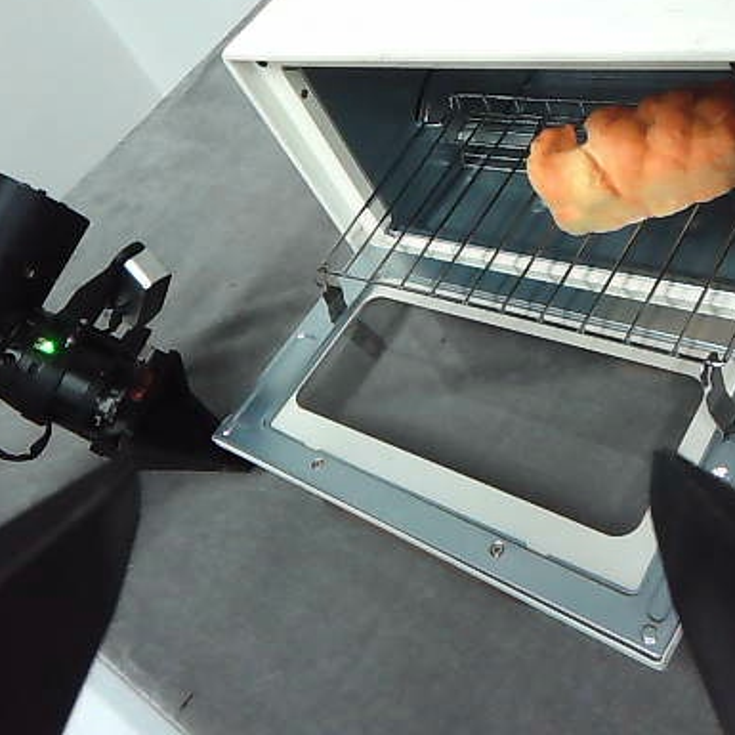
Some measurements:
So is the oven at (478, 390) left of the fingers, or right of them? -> right
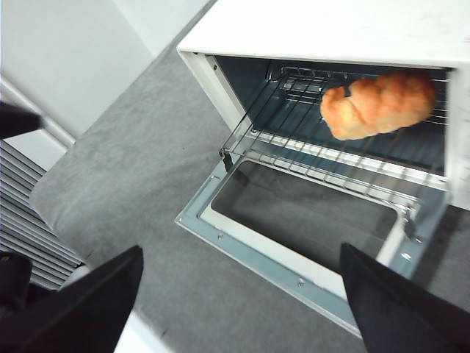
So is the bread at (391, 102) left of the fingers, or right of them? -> right
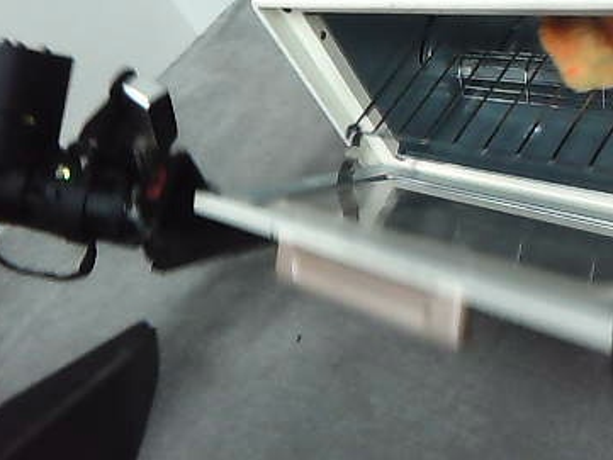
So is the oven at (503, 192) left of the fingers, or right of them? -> right
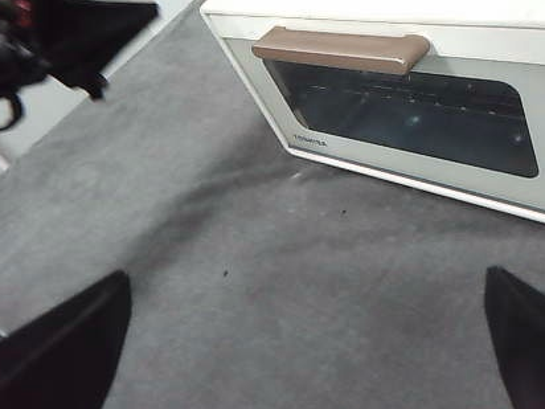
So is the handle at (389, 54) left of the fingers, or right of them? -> right
